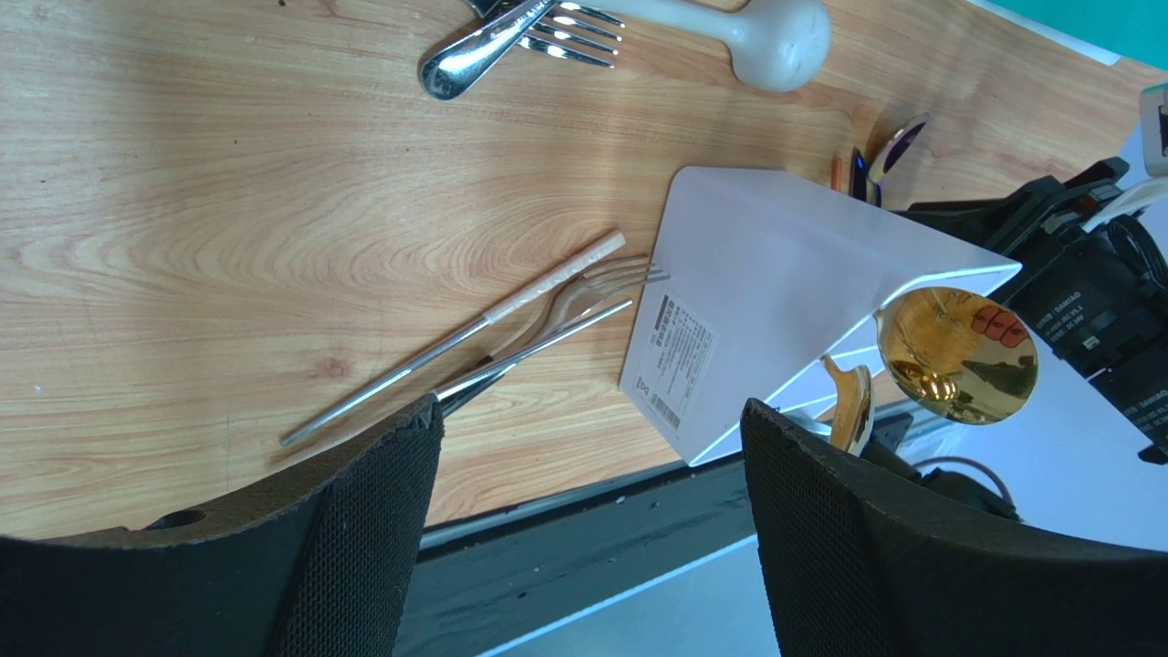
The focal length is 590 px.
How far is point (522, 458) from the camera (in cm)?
35.5
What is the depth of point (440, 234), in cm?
25.1
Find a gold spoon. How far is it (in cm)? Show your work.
Location: (956, 353)
Edge pixels: (877, 314), (1032, 391)
Apparent size = √((1032 - 877)² + (391 - 314)²) = 173 px
Actual size ≈ 5.5 cm
Distance from the camera = focal length × actual size / apparent size = 590 × 5.5 / 173 = 18.8 cm
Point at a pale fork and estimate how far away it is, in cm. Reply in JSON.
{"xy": [589, 295], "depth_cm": 29.6}
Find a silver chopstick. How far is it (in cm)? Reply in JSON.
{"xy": [453, 342], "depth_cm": 27.8}
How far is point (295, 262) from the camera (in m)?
0.225
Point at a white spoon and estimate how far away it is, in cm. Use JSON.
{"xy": [768, 35], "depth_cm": 26.5}
